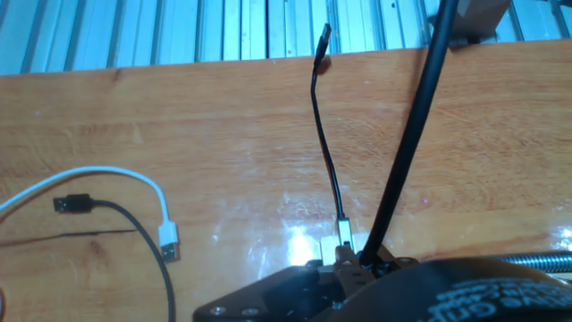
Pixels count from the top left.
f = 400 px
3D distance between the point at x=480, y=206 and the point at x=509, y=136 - 0.07 meters
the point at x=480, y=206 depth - 0.34 meters
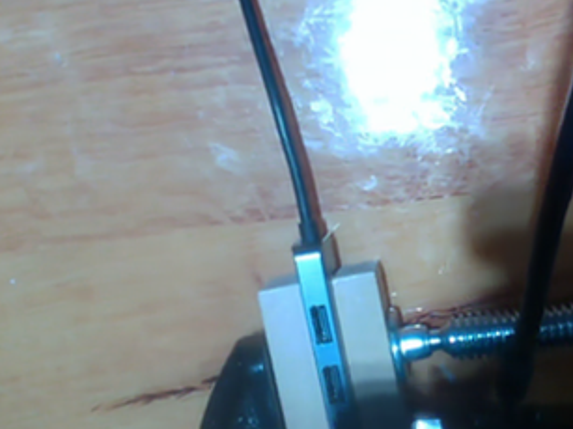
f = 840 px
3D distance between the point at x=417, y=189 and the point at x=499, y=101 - 0.04 meters
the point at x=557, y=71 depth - 0.27 meters
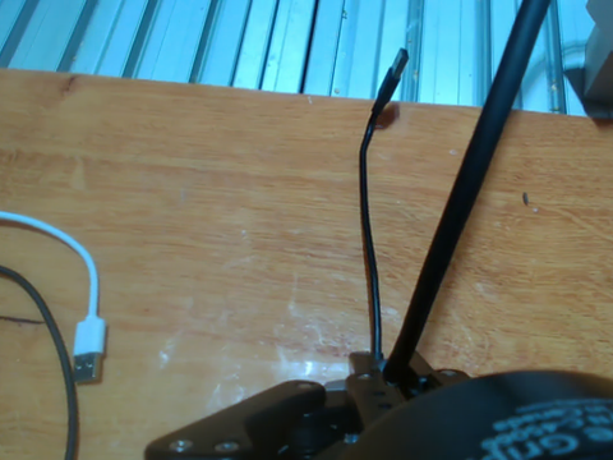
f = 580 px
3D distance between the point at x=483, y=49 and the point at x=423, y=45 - 0.04 meters
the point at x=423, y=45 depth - 0.39 meters
